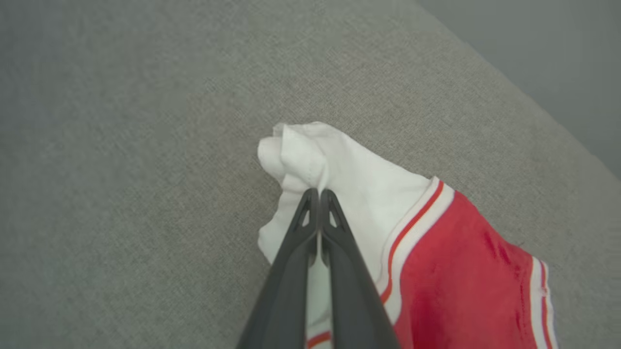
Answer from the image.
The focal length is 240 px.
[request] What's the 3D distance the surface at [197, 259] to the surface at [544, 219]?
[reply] 23.2 centimeters
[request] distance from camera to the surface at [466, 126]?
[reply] 17.4 centimeters
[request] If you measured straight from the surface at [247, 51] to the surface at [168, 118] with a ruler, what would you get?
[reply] 7.5 centimeters
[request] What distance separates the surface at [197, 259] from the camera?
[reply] 13.9 centimeters
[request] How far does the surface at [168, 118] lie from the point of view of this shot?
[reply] 15.9 centimeters
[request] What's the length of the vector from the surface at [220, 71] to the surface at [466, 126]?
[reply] 18.4 centimeters
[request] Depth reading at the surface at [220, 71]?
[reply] 17.0 centimeters
